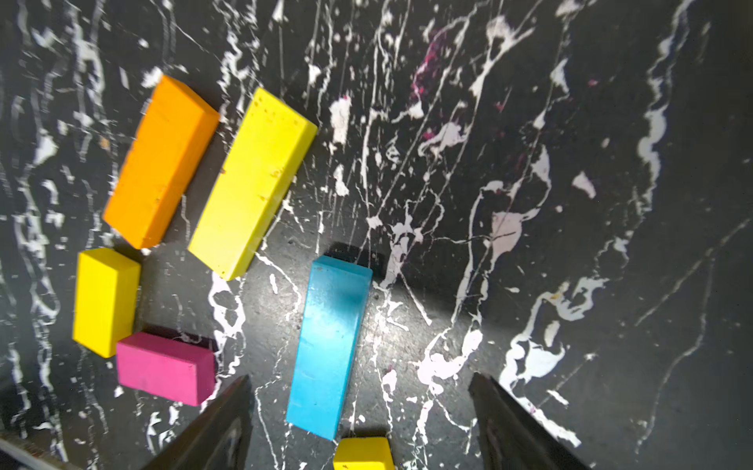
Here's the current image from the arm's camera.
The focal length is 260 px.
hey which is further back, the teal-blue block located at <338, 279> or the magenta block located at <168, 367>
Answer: The magenta block
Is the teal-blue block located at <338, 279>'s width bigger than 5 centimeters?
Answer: No
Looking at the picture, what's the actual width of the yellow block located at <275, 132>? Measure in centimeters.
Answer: 3.3 centimeters
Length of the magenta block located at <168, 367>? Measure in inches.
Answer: 2.6 inches
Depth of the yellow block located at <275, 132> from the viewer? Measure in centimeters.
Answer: 12.3 centimeters
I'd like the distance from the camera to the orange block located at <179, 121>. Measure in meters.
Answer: 0.134 meters
